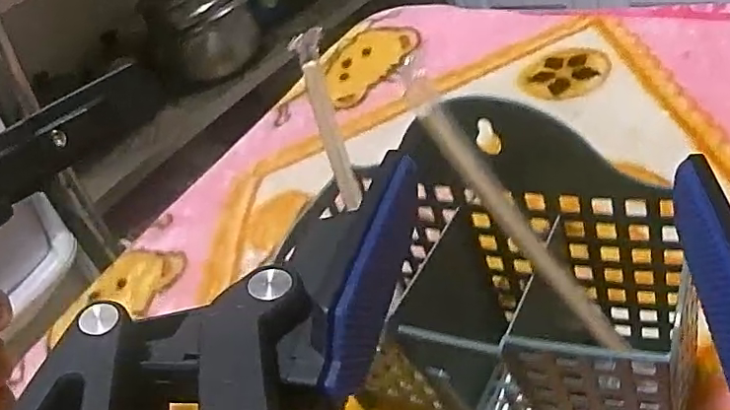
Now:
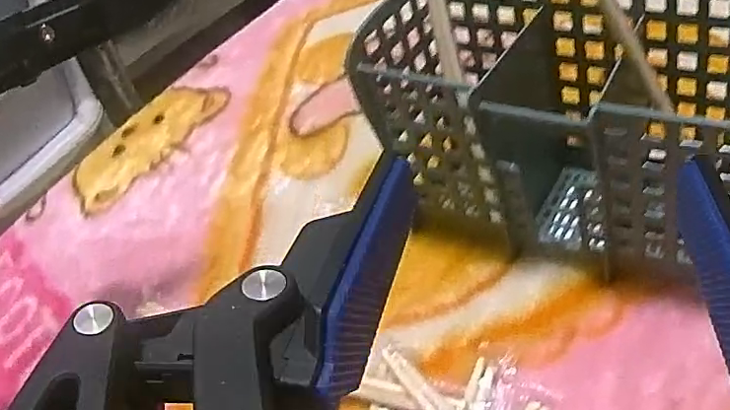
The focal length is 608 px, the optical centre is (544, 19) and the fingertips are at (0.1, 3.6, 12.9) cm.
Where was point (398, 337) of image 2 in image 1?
out of view
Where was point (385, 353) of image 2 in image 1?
out of view
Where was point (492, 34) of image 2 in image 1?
[417, 229]
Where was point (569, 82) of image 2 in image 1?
[497, 271]
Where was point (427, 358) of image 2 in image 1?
out of view
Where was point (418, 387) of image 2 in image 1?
out of view
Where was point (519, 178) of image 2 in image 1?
[449, 382]
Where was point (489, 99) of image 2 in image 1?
[410, 319]
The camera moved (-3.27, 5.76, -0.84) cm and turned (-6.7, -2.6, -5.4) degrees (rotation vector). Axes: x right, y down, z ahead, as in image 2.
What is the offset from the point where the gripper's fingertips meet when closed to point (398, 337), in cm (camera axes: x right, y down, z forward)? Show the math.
In image 1: out of view, so can't triangulate
Estimated depth ≈ 24.8 cm
Right of the camera ≈ -6.8 cm
Down from the camera ≈ 14.8 cm
From the fingertips = (right, down, depth) − fingertips = (-6.8, 14.8, 24.8) − (0.1, 3.6, 12.9) = (-6.9, 11.2, 11.9) cm
If I closed now, would that point be between the fingertips? no
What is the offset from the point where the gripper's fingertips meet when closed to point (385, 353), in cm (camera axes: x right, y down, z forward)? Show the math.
In image 1: out of view, so can't triangulate
Estimated depth ≈ 22.4 cm
Right of the camera ≈ -6.8 cm
Down from the camera ≈ 14.2 cm
From the fingertips = (right, down, depth) − fingertips = (-6.8, 14.2, 22.4) − (0.1, 3.6, 12.9) = (-6.9, 10.6, 9.5) cm
If I closed now, would that point be between the fingertips? no
